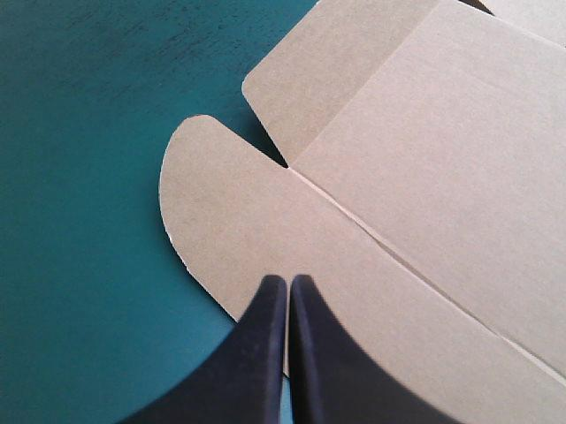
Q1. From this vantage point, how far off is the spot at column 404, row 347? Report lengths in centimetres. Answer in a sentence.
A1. The camera is 24.7 cm from the spot at column 404, row 347.

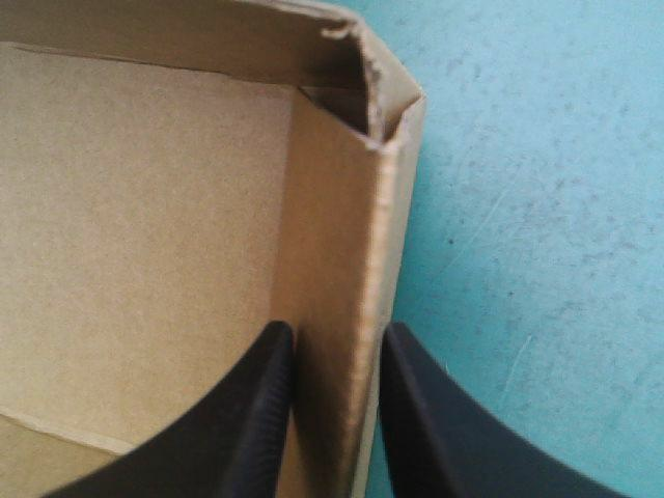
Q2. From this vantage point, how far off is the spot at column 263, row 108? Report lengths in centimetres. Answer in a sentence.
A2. The camera is 20.1 cm from the spot at column 263, row 108.

